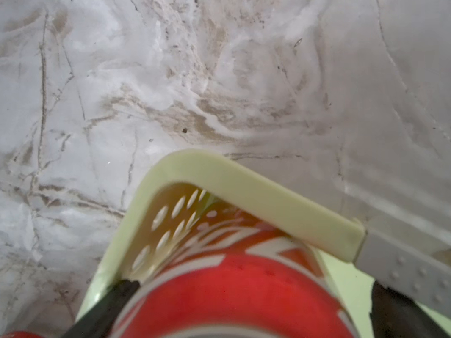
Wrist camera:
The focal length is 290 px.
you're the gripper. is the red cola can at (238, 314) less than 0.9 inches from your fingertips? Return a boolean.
false
